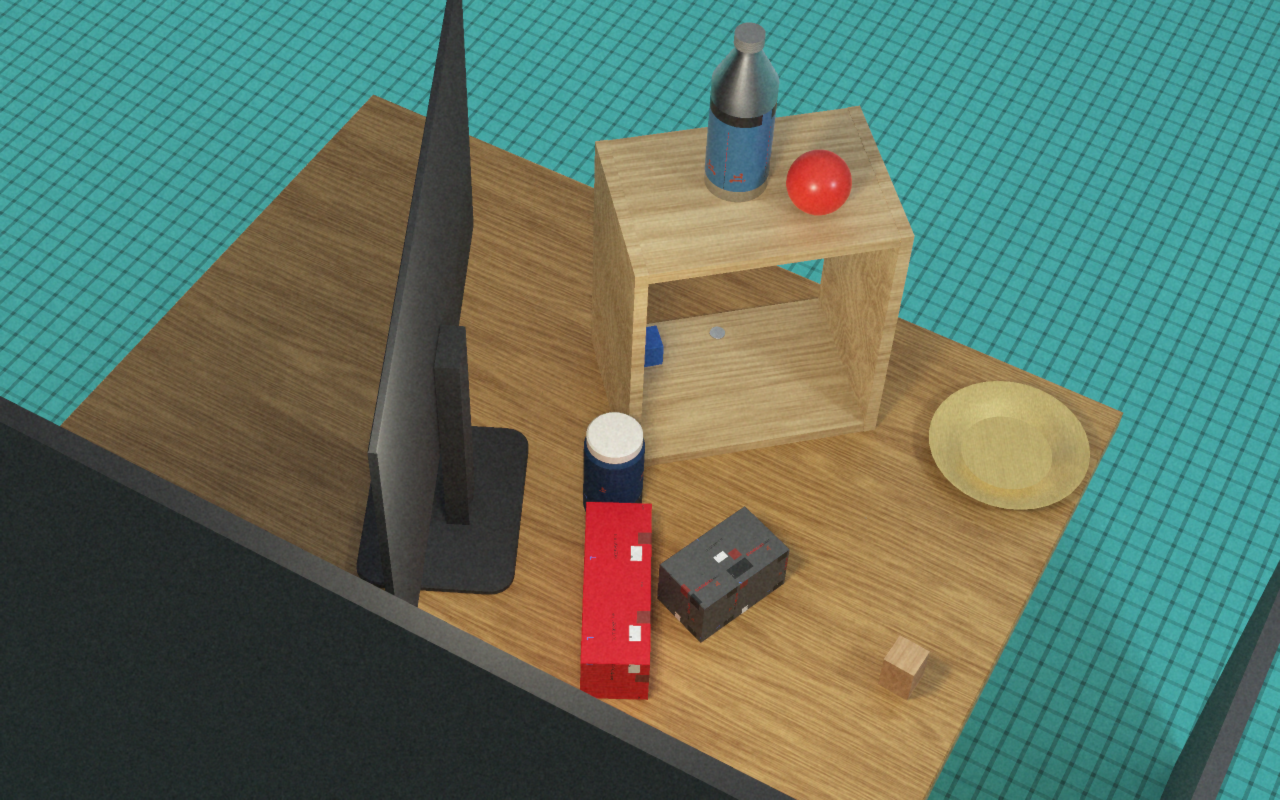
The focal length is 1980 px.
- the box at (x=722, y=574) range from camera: 6.8 feet
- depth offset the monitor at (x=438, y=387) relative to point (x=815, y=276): -4.4 feet
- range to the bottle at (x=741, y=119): 6.4 feet
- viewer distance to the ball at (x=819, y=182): 6.5 feet
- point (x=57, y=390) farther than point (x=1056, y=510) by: 2.9 feet
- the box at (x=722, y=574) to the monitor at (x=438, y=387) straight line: 1.2 feet
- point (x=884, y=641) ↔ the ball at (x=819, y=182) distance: 1.6 feet
